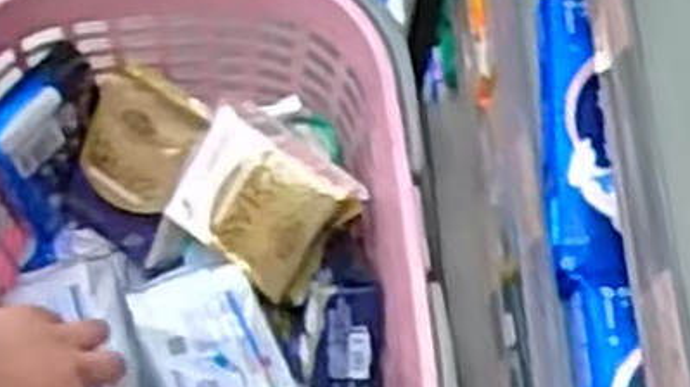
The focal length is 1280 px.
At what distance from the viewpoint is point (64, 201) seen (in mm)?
923

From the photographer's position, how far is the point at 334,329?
32.77 inches

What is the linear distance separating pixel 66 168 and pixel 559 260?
1.421 feet

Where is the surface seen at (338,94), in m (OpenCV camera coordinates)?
(-0.005, -0.069, 0.887)

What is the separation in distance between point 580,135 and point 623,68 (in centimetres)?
14.0

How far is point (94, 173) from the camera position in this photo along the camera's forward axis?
890 millimetres

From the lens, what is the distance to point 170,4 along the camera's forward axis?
0.840 m

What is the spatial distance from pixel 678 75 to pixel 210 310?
331 millimetres

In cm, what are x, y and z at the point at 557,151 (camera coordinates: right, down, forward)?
(10.0, -2.0, 61.1)

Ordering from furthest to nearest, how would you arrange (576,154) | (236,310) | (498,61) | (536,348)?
(236,310), (498,61), (536,348), (576,154)

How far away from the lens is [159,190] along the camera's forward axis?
2.847 ft

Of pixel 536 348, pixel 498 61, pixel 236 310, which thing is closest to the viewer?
pixel 536 348

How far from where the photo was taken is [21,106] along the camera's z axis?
839mm

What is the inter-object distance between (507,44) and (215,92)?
25.4cm

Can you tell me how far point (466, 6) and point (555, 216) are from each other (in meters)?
0.246

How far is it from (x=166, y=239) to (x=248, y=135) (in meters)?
0.122

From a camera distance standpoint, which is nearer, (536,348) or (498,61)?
(536,348)

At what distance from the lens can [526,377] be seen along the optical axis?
0.699m

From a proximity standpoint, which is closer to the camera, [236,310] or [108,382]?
[108,382]

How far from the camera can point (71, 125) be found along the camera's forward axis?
0.884 m

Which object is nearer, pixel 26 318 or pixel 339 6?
pixel 26 318

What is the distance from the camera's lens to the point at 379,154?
878 mm

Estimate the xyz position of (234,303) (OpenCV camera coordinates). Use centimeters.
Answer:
(-7.3, 7.3, 84.5)
